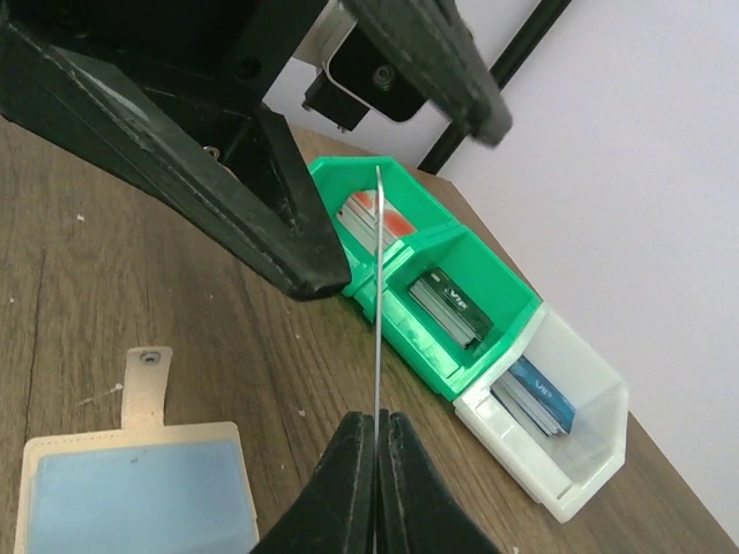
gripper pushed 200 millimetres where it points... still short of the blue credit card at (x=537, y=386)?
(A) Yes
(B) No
A

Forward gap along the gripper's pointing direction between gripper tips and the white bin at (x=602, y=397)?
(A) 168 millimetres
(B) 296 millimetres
B

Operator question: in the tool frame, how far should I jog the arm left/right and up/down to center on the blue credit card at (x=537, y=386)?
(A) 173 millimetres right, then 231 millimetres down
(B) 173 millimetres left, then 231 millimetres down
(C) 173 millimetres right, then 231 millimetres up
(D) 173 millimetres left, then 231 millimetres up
A

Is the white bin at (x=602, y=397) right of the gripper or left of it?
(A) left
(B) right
B

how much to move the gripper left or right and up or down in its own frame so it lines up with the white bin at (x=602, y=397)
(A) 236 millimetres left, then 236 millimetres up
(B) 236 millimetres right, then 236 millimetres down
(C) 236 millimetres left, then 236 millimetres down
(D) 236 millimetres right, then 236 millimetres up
B

